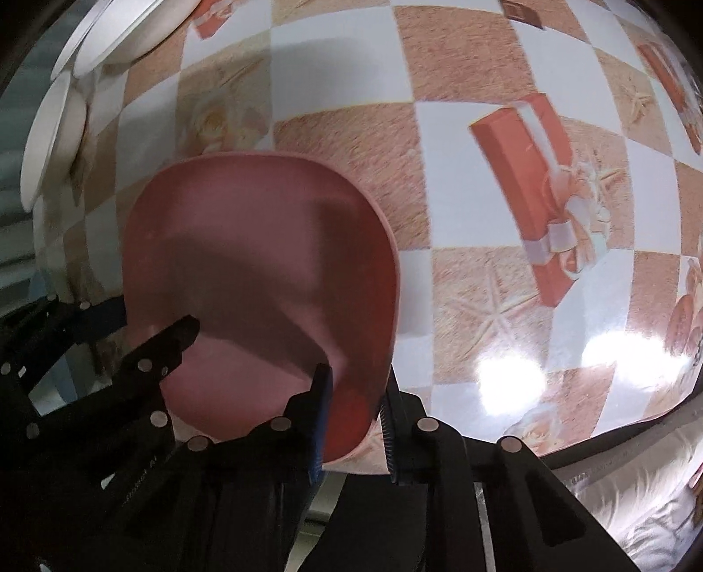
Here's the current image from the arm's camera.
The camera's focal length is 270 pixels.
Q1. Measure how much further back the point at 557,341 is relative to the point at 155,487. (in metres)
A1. 0.105m

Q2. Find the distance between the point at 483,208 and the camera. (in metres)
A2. 0.138m

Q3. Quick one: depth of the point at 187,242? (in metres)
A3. 0.132m

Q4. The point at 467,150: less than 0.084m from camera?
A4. No

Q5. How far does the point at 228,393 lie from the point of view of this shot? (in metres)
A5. 0.145m

